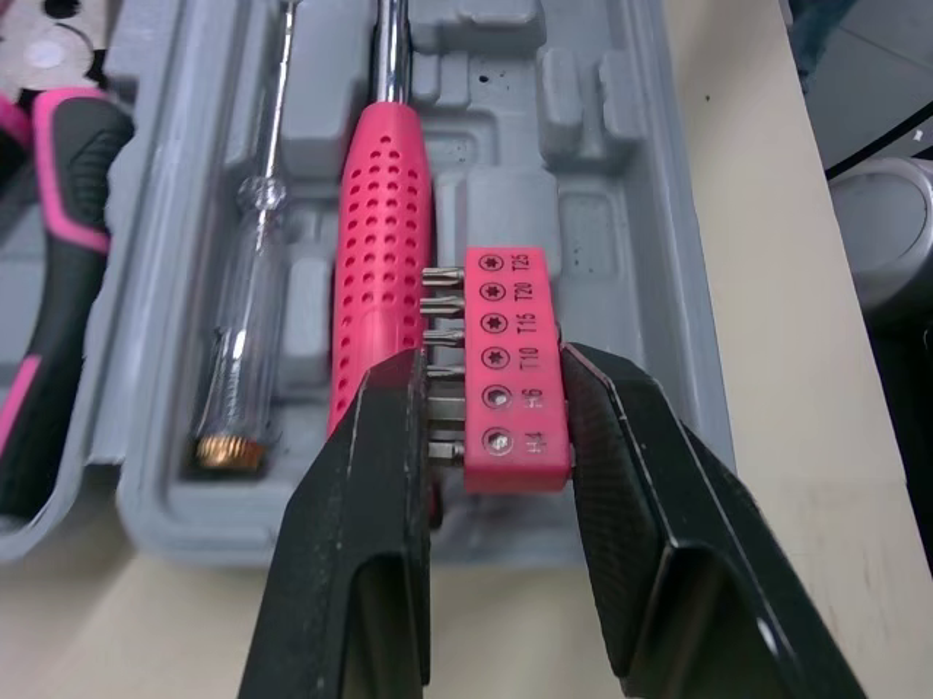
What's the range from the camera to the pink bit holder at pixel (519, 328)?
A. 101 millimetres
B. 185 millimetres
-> A
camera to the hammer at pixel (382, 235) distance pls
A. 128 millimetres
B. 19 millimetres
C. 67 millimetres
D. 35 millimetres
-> A
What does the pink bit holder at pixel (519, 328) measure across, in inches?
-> 0.6 inches
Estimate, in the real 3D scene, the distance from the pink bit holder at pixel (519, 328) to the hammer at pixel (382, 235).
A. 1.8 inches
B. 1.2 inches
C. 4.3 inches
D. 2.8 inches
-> A
